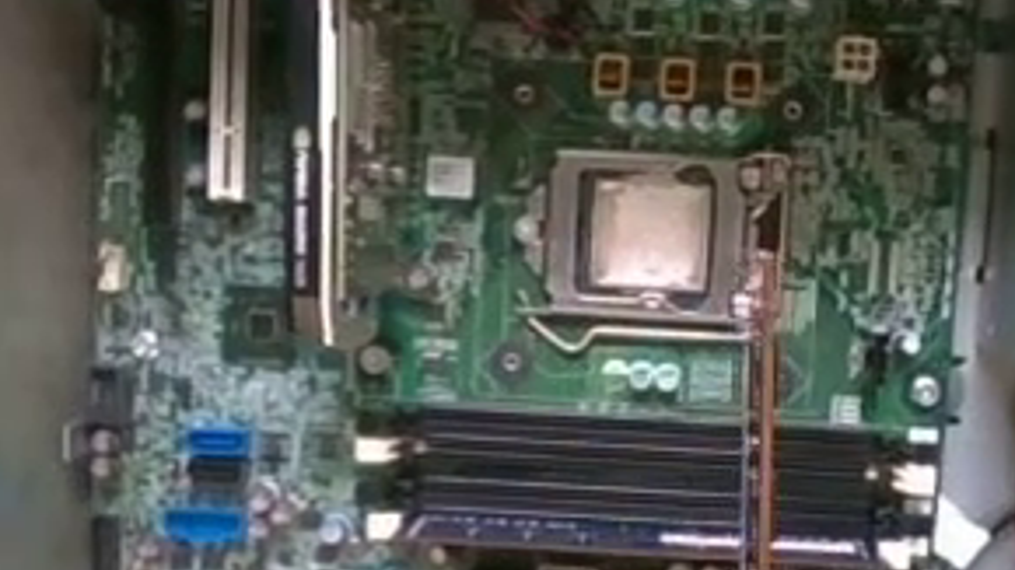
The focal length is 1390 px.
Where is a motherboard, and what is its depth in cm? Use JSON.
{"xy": [463, 85], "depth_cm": 38.6}
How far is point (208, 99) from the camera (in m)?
0.38
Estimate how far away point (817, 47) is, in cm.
38.3
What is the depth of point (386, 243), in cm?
35.6
